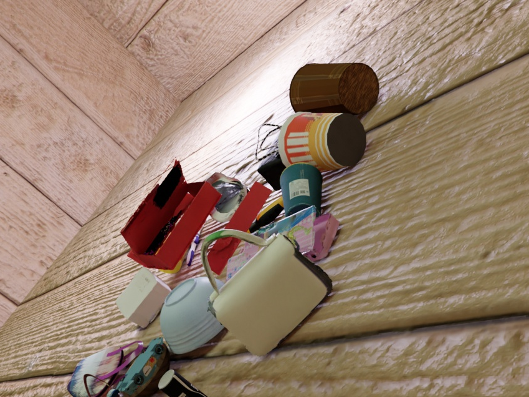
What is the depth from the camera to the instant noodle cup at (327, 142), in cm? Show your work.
Edge pixels: (277, 141), (366, 142)
Physical size parallel to the image plane ≈ 16.3 cm
Size in pixels = √((366 − 277)² + (142 − 141)²) = 89 px
Focal length ≈ 570 px
Distance from the camera = focal length × physical size ÷ size in pixels = 570 × 16.3 ÷ 89 = 104.4 cm
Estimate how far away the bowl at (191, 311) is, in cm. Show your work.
Edge pixels: (182, 281), (200, 347)
Physical size parallel to the image plane ≈ 11.7 cm
Size in pixels = √((200 − 182)² + (347 − 281)²) = 68 px
Distance from the camera = focal length × physical size ÷ size in pixels = 570 × 11.7 ÷ 68 = 98.1 cm
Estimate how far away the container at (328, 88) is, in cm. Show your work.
Edge pixels: (289, 88), (379, 88)
Physical size parallel to the image plane ≈ 19.0 cm
Size in pixels = 379 − 289 = 90 px
Distance from the camera = focal length × physical size ÷ size in pixels = 570 × 19.0 ÷ 90 = 120.3 cm
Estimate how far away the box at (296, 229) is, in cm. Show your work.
Edge pixels: (226, 272), (338, 222)
Physical size parallel to the image plane ≈ 20.4 cm
Size in pixels = √((338 − 226)² + (272 − 222)²) = 123 px
Distance from the camera = focal length × physical size ÷ size in pixels = 570 × 20.4 ÷ 123 = 94.5 cm
